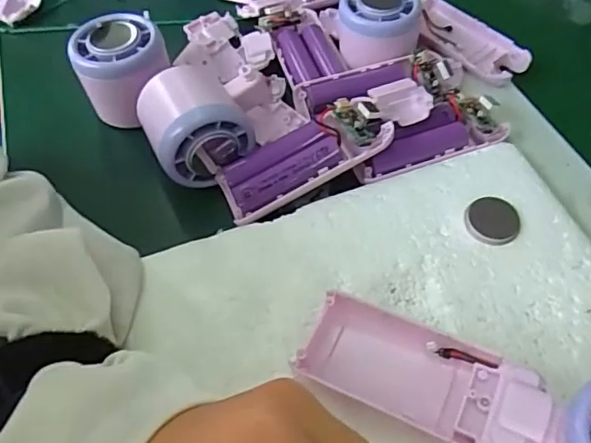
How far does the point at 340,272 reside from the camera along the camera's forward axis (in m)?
0.293

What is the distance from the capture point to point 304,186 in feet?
1.034

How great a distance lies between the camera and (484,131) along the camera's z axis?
1.113ft

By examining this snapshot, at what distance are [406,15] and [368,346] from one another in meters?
0.217

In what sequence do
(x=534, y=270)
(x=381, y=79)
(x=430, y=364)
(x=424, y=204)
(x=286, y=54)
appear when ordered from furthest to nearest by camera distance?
(x=286, y=54)
(x=381, y=79)
(x=424, y=204)
(x=534, y=270)
(x=430, y=364)

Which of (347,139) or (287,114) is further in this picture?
(287,114)

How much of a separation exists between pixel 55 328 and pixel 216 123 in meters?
0.132

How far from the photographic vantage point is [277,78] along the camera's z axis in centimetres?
38.1

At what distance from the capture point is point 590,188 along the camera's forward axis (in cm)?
32.5

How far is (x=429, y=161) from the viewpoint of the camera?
33.2 cm

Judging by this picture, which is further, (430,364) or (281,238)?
(281,238)

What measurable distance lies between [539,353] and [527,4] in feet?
1.348

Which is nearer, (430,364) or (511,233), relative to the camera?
(430,364)

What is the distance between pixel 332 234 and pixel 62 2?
32.2cm

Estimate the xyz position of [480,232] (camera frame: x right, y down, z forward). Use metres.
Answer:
(0.102, 0.006, 0.299)

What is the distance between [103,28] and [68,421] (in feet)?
0.804

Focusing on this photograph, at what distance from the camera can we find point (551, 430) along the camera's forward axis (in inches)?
8.22

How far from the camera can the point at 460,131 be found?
1.106 ft

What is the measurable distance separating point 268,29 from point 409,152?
0.503ft

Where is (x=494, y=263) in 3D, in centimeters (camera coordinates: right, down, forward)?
(10.6, 2.3, 28.9)

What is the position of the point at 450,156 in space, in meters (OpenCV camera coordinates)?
(0.096, -0.040, 0.333)

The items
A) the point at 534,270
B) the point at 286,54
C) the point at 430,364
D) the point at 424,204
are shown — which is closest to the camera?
the point at 430,364

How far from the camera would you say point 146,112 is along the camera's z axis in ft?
1.116
